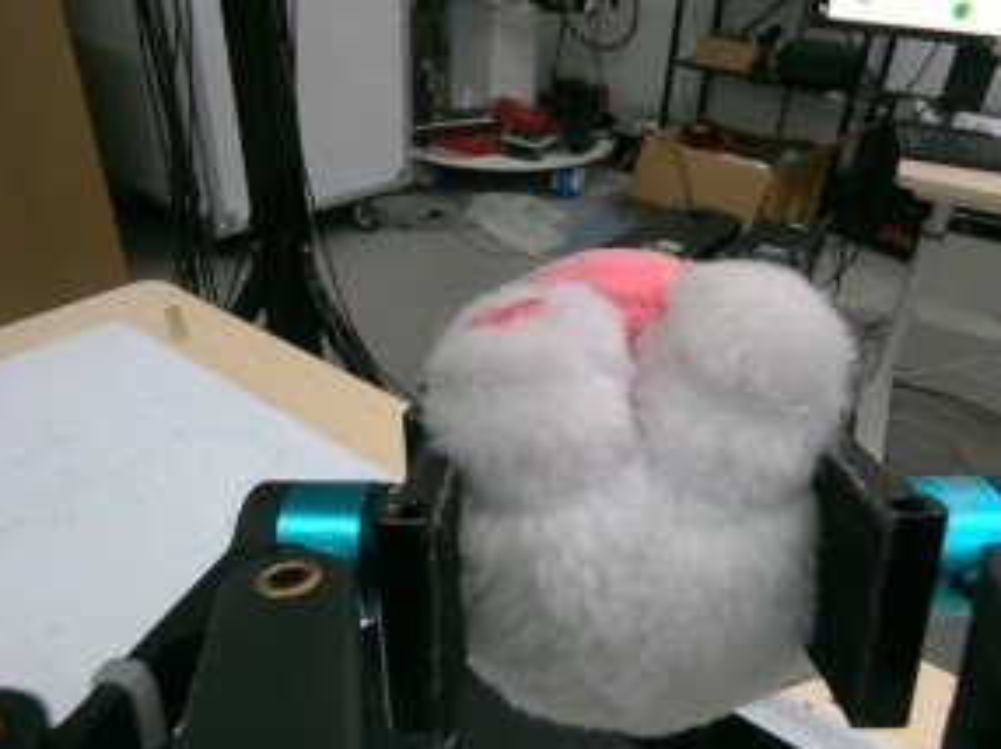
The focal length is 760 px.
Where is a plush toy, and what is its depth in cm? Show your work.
Pixel: (642, 456)
Opposite edges: (451, 471), (817, 512)
Apparent size = sqrt((817 - 451)**2 + (512 - 471)**2) = 368 px
Physical size ~ 4.3 cm
Distance = focal length * physical size / apparent size = 760 * 4.3 / 368 = 8.9 cm
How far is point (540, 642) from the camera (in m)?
0.09
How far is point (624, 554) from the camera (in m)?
0.08
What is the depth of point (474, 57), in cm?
289.7
